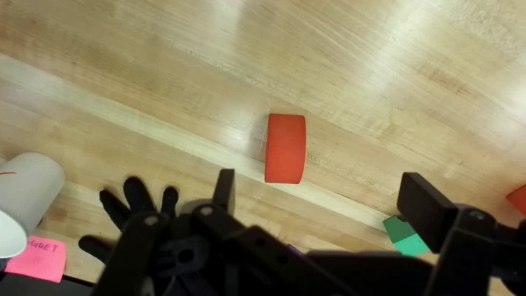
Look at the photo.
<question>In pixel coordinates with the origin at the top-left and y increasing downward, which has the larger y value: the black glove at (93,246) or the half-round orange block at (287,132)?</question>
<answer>the black glove</answer>
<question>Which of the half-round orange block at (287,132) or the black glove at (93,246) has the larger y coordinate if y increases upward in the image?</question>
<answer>the half-round orange block</answer>
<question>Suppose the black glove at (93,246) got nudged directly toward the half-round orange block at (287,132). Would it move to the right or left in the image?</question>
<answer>right</answer>
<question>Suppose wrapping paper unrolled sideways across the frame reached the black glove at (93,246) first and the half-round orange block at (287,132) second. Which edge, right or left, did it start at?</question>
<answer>left</answer>
